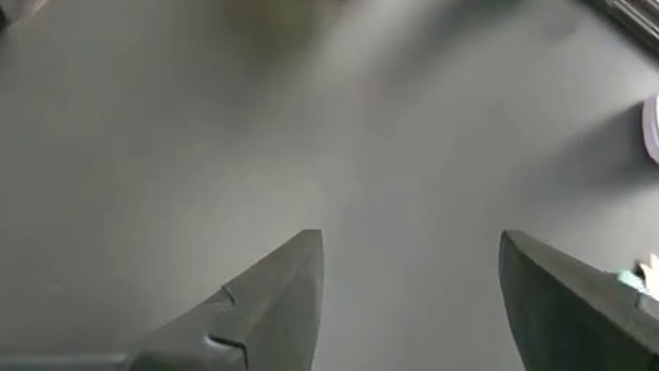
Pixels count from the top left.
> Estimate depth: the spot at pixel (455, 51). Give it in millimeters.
That's 445 mm.
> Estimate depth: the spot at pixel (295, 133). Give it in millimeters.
That's 356 mm.
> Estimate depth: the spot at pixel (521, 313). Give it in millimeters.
That's 91 mm.
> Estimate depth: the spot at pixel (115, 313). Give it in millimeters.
That's 282 mm.
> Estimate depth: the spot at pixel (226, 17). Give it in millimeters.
That's 361 mm.
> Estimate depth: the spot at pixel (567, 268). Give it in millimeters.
That's 80 mm.
